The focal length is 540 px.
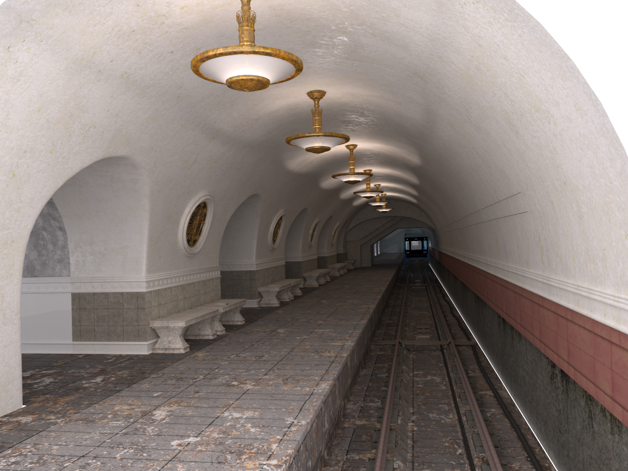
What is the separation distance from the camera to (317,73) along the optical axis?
7564mm

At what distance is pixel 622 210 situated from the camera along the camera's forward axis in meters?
3.58

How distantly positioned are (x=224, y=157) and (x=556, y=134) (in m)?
6.51

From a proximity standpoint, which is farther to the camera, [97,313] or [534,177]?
[97,313]

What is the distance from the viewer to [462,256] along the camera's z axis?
1628cm

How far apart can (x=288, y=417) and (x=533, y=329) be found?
346 cm

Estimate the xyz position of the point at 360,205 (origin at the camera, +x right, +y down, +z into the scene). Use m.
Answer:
(2.59, -1.64, 30.03)

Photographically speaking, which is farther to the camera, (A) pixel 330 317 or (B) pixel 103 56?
(A) pixel 330 317

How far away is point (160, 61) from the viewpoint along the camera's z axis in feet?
19.4

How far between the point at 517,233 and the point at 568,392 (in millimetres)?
2366

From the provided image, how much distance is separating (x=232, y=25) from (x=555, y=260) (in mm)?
4146

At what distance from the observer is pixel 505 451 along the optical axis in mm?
6801

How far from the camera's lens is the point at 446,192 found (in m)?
14.2

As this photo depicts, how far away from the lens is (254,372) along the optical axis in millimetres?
7054

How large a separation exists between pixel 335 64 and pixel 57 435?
528cm

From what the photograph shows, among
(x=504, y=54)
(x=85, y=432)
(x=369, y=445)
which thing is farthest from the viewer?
(x=369, y=445)

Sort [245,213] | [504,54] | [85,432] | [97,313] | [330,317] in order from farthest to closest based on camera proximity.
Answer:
[245,213]
[330,317]
[97,313]
[85,432]
[504,54]

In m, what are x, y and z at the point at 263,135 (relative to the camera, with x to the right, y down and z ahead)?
(-0.94, -1.86, 10.08)

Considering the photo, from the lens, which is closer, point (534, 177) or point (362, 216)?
point (534, 177)

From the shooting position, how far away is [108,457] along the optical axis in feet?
14.2

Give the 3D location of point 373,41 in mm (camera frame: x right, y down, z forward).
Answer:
(649, -2105, 5899)

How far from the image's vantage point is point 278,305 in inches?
566

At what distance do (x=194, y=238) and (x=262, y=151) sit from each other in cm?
226
